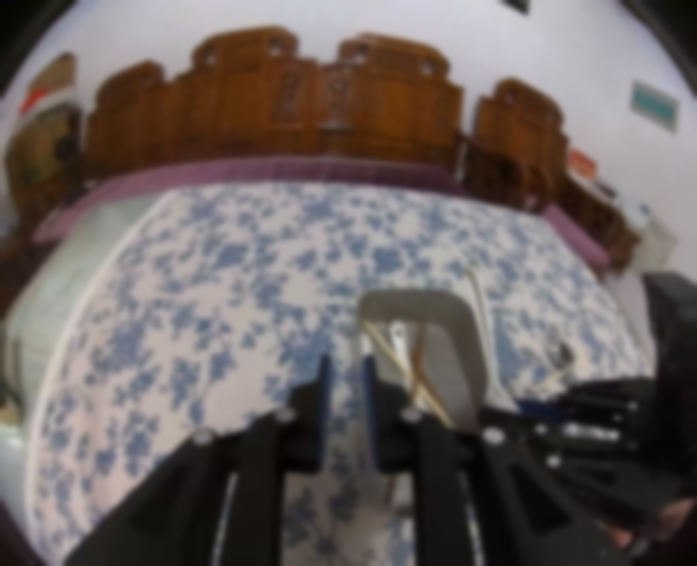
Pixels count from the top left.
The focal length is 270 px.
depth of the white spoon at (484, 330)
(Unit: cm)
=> 17.5
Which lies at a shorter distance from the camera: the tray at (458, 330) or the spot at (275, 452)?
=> spot at (275, 452)
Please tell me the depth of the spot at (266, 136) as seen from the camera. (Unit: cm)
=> 100.6
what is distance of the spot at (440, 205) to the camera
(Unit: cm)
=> 56.5
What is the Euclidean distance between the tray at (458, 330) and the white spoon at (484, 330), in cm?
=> 10.8
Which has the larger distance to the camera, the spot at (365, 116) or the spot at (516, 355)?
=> spot at (365, 116)
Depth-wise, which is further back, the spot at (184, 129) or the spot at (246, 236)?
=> spot at (184, 129)
